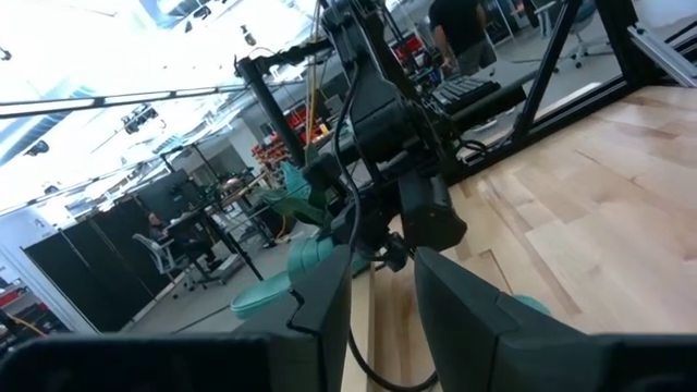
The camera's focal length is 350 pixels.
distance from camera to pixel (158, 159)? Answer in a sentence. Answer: Relative to the camera, pixel (158, 159) sits at a depth of 4.704 metres.
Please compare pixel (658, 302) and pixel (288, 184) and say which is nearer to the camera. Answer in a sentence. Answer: Of pixel (288, 184) and pixel (658, 302), the one nearer the lens is pixel (658, 302).
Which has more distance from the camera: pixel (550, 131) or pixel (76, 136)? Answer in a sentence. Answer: Of the two, pixel (76, 136) and pixel (550, 131), the farther is pixel (76, 136).
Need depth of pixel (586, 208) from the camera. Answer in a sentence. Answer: The range from the camera to pixel (586, 208) is 0.414 metres.
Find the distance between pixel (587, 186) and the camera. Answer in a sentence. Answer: Pixel (587, 186) sits 0.448 metres from the camera.
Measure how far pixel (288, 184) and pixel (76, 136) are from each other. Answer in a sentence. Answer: Going straight from pixel (288, 184) to pixel (76, 136) covers 4.866 metres.
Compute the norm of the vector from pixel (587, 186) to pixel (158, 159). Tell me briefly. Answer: Straight-line distance, pixel (587, 186) to pixel (158, 159): 5.172 metres.
